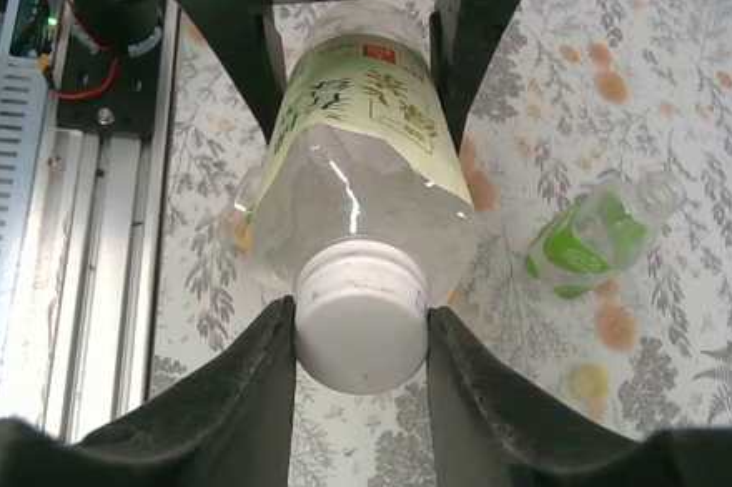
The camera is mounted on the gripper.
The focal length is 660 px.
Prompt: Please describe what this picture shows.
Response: A dark gripper is around a clear plastic bottle with a white cap and a pale green label, while another clear bottle with a bright green label lies on a floral-patterned surface beside a metal rail.

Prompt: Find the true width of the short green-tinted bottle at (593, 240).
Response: approximately 0.063 m

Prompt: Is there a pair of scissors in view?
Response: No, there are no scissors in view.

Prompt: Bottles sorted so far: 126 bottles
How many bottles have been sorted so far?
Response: 126 bottles

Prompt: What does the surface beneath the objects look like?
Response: It is a pale surface with a printed pattern of grey leaves and orange flowers.

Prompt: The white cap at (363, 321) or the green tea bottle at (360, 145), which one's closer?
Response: the white cap

